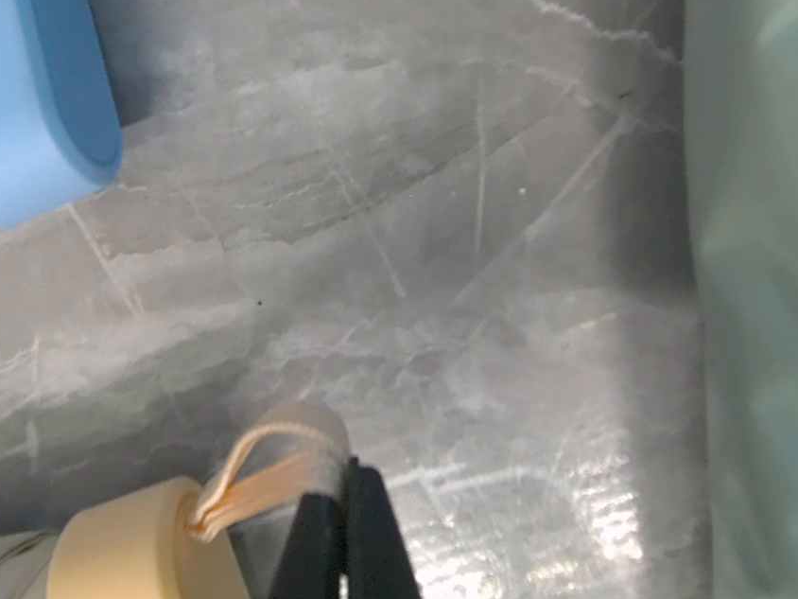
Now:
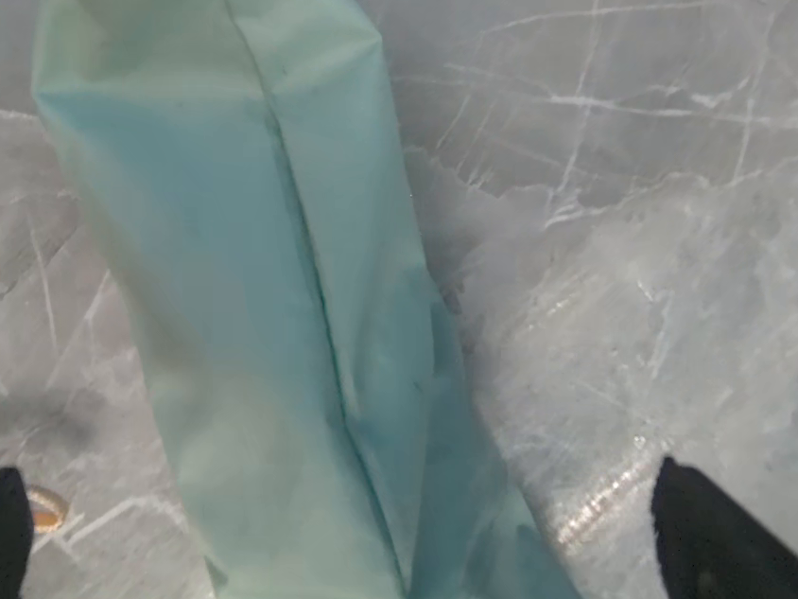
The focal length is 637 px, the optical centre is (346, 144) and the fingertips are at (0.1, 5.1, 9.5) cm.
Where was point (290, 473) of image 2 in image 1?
out of view
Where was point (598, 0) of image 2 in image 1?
out of view
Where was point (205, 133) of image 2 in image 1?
out of view
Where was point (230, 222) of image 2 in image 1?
out of view
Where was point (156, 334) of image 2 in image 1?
out of view
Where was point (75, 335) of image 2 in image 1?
[505, 251]
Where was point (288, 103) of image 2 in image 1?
out of view
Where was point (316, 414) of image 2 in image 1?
out of view
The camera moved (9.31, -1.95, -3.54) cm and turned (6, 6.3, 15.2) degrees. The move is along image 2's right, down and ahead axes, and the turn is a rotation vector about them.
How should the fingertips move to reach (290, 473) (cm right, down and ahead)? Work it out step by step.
In image 1: out of view, so can't triangulate
Depth ≈ 11.0 cm
Right of the camera ≈ -1.0 cm
Down from the camera ≈ 5.3 cm
Offset = (right, down, depth) - fingertips = (-1.0, 5.3, 11.0) - (0.1, 5.1, 9.5) = (-1.1, 0.2, 1.5) cm
Between the fingers? maybe
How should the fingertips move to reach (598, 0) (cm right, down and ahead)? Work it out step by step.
In image 1: out of view, so can't triangulate
Depth ≈ 16.2 cm
Right of the camera ≈ 6.4 cm
Down from the camera ≈ -3.4 cm
Offset = (right, down, depth) - fingertips = (6.4, -3.4, 16.2) - (0.1, 5.1, 9.5) = (6.3, -8.5, 6.7) cm
Between the fingers? no
